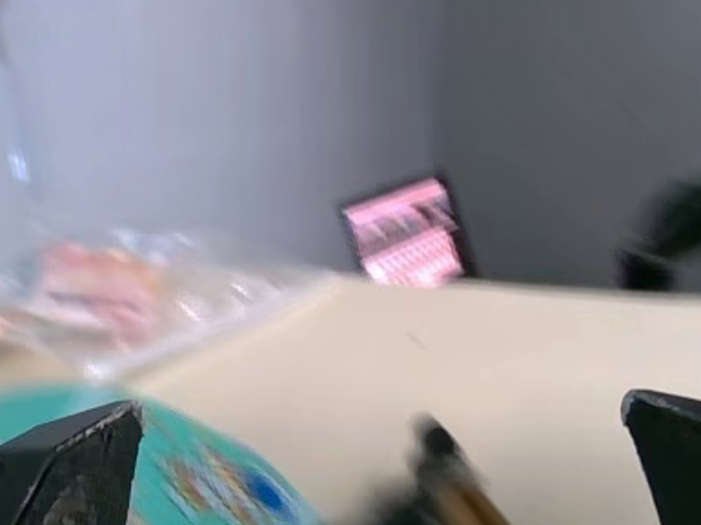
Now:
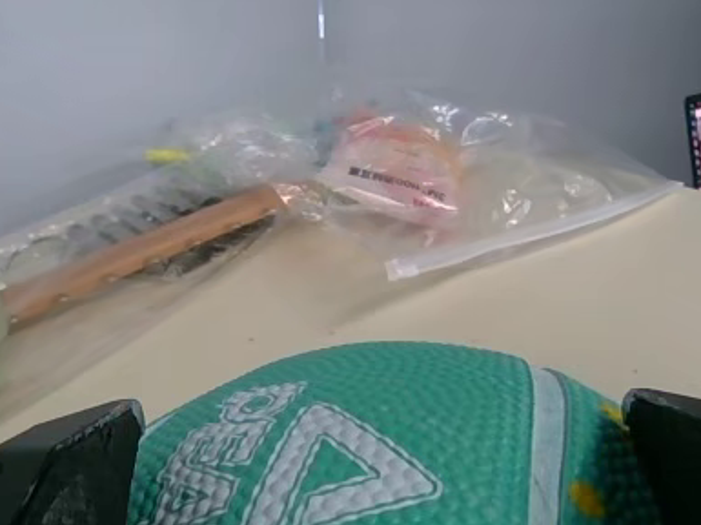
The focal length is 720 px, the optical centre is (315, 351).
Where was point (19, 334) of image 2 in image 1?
out of view
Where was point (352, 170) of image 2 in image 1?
[52, 296]
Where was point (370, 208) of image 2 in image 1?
[73, 327]
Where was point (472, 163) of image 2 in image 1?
[161, 277]
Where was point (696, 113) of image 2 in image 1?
[346, 213]
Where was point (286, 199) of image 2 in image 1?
out of view
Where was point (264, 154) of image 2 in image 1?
out of view
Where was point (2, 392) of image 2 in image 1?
out of view
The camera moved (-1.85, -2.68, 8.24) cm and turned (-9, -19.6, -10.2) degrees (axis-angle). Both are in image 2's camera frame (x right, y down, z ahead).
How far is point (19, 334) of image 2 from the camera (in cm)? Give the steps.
Same point in image 1: out of view, so can't triangulate
Depth by eye ~ 41.6 cm
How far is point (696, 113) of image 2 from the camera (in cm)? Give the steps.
Same point in image 1: (346, 213)
Lens distortion: too large to triangulate
Depth by eye ~ 92.6 cm
